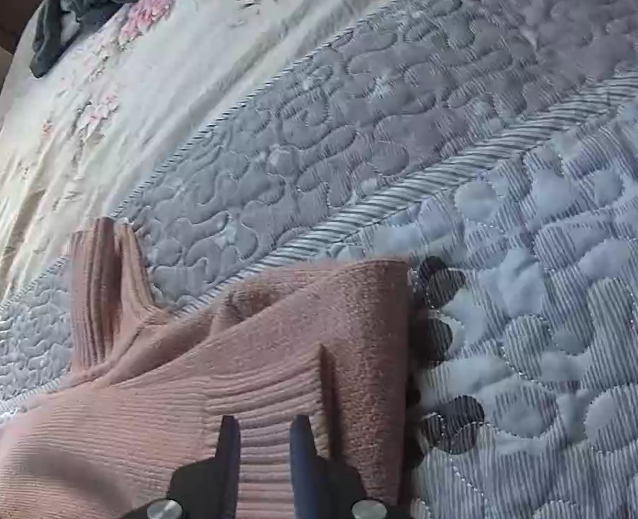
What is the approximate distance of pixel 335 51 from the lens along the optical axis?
10.83 inches

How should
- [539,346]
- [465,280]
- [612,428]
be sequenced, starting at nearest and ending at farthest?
[612,428] < [539,346] < [465,280]

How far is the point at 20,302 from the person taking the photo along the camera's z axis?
0.473 metres

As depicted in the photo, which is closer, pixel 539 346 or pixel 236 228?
pixel 539 346

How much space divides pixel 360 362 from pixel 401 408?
0.023 m

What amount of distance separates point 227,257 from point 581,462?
22.1 centimetres

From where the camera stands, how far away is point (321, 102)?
0.262 meters

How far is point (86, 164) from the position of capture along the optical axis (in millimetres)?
501

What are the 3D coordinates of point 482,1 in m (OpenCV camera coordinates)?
(0.102, -0.157, 0.215)

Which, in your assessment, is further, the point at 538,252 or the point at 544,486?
the point at 538,252

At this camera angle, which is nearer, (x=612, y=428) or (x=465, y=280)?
(x=612, y=428)

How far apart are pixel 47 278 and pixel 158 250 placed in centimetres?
24.4

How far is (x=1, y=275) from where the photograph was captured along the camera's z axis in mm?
533

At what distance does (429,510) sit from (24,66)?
4.653ft

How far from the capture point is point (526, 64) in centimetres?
18.3

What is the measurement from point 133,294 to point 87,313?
2.04 inches

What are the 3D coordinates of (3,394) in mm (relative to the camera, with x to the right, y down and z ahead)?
(-401, 162, 426)

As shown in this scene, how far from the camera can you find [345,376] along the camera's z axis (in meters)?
0.154

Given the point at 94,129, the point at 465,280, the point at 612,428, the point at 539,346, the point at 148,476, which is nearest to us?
the point at 612,428

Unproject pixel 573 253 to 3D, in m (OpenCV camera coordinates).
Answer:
(0.092, -0.005, 0.137)

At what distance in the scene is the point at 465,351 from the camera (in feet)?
0.494

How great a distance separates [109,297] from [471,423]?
288 millimetres

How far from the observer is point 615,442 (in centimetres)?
10.4
